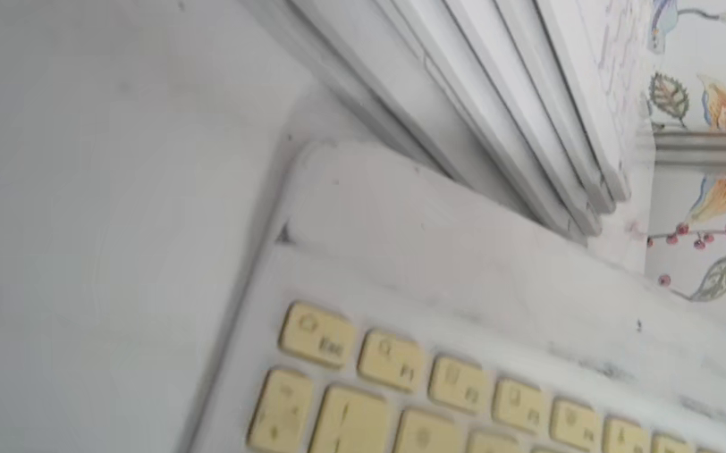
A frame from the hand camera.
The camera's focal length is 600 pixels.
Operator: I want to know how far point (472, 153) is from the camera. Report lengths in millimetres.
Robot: Roughly 181 mm from the viewpoint.
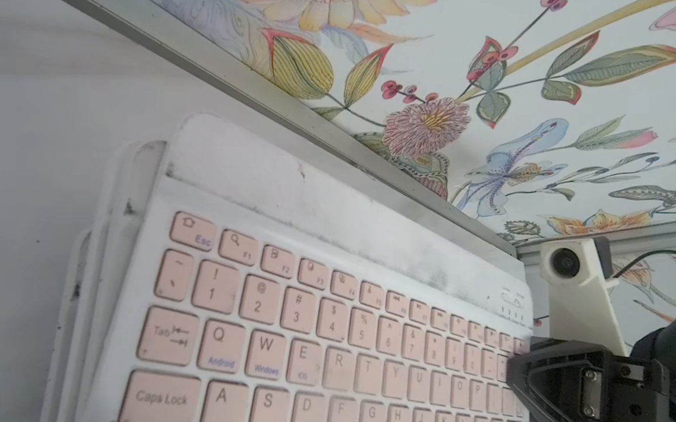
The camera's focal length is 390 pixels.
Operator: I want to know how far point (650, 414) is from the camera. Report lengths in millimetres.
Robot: Roughly 233 mm from the viewpoint.
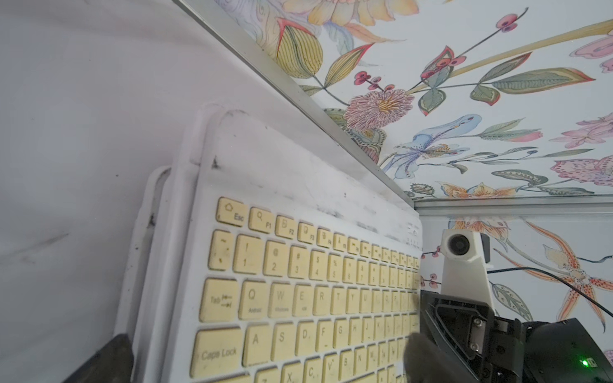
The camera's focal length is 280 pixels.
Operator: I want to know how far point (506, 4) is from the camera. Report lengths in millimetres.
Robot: Roughly 228 mm from the viewpoint.
